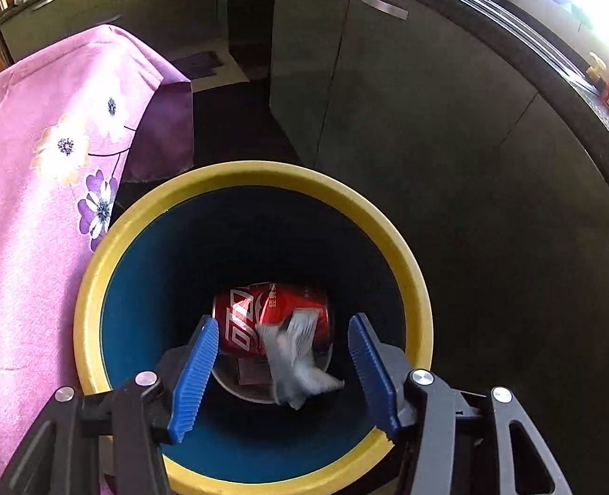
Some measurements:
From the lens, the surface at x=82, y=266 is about 17.4 centimetres away.
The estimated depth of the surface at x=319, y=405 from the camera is 23.0 centimetres.
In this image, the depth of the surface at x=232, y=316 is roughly 24.9 centimetres.
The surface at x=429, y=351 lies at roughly 16.4 centimetres from the camera.
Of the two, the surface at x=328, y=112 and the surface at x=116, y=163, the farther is the surface at x=328, y=112.
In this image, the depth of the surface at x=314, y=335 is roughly 24.9 centimetres.
